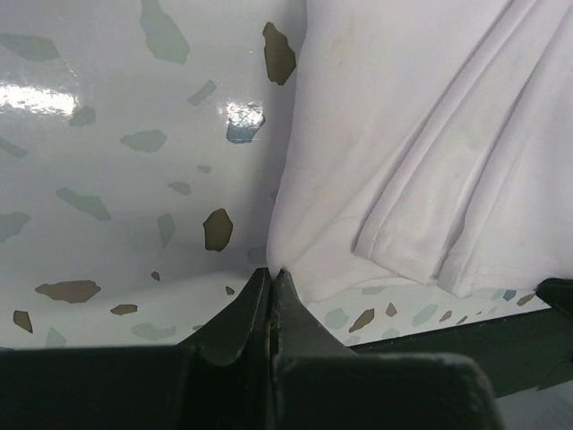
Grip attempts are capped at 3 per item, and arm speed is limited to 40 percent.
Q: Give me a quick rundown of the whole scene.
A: A pale folded fabric lies on a glossy white surface speckled with brown, grey-green and bluish chips. Dark gripper jaws come in from the bottom with their tips at the fabric's edge. A dark green strip runs along the lower right.
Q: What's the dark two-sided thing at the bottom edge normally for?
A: It looks like the gripper's jaws, which are used for grasping and holding objects.
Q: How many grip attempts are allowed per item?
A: Up to 3 grip attempts are allowed per item.
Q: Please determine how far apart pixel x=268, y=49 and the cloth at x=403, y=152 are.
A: 7.2 cm
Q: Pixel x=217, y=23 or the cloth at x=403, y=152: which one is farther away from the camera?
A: The cloth at x=403, y=152
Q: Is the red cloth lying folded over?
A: The cloth does have folded layers, but it's white or pale, not red.
